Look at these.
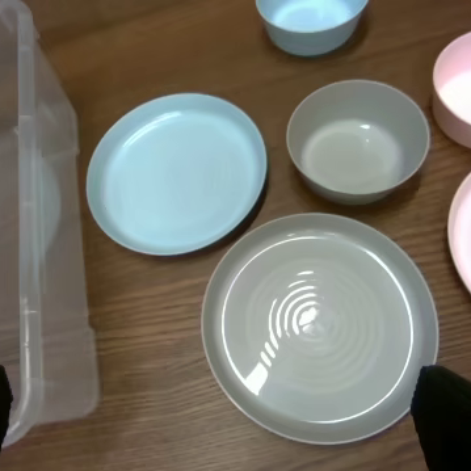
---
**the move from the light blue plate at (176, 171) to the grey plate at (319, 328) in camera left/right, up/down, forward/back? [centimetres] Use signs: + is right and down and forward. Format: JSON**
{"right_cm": 12.6, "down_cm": 14.6, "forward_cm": -9.2}

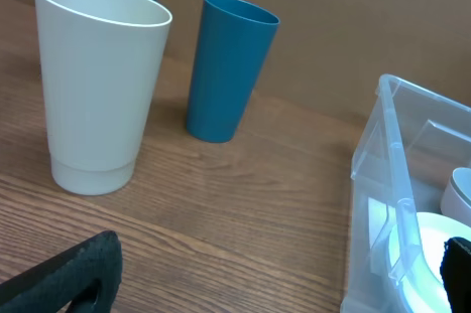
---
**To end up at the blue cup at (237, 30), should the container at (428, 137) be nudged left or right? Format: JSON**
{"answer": "left"}

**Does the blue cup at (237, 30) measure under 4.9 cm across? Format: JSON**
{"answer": false}

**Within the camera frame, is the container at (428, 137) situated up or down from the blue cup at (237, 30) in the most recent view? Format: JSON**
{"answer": "down"}

